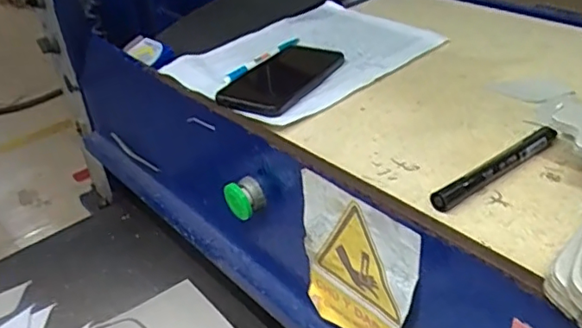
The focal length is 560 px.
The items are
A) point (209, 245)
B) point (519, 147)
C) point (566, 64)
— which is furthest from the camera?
point (209, 245)

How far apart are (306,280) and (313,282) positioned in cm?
2.4

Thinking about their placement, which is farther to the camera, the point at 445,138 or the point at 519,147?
the point at 445,138

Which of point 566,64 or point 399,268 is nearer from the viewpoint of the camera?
point 399,268

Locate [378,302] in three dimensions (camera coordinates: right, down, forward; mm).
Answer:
(75, 118, 479)

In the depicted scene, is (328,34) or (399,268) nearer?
(399,268)

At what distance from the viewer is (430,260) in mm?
405

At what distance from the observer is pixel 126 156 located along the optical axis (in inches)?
32.80

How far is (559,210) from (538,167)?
5.3 centimetres

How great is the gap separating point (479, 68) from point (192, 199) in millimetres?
381

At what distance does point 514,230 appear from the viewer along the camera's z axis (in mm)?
395

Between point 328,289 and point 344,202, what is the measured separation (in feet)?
0.39

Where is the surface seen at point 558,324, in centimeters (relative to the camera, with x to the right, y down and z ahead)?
(15.9, 9.6, 33.5)

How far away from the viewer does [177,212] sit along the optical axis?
0.74 m

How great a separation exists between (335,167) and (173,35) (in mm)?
489

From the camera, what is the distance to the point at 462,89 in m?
0.58

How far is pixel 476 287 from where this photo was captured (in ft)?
1.25

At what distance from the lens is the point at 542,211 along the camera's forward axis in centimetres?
41.4

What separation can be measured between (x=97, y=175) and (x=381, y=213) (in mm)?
751

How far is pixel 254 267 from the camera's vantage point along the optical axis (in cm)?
66.8

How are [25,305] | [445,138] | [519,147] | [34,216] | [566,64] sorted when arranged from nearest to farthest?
[519,147]
[445,138]
[566,64]
[25,305]
[34,216]

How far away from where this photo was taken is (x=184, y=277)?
81.6 centimetres

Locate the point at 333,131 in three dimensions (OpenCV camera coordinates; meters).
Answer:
(0.040, -0.031, 0.531)
